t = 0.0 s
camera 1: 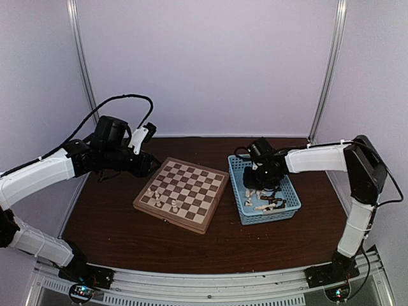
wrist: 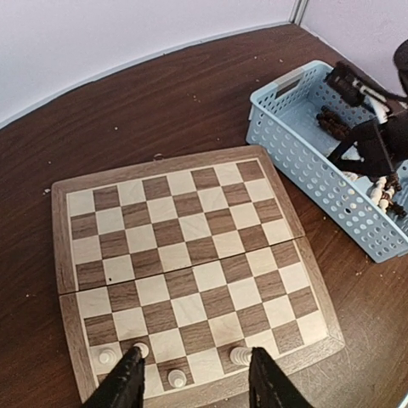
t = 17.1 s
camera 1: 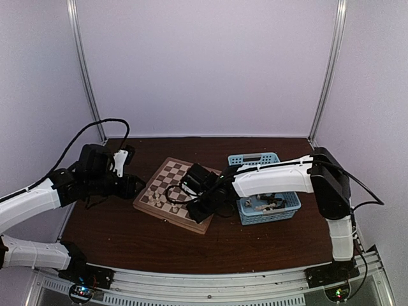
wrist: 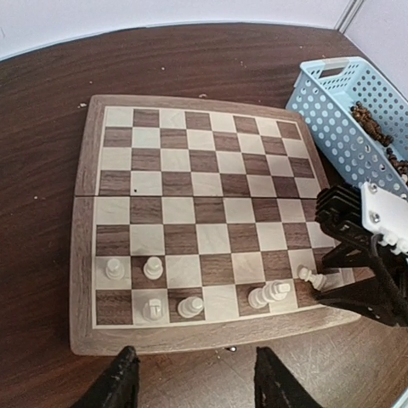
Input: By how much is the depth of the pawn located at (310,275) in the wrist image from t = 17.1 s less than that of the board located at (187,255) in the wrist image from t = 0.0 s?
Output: 41 millimeters.
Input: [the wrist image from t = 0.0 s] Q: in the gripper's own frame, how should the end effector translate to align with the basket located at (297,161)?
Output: Right: 130 millimeters, up: 1 millimeter.
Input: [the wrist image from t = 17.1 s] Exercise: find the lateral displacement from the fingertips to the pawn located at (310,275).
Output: Right: 112 millimeters.
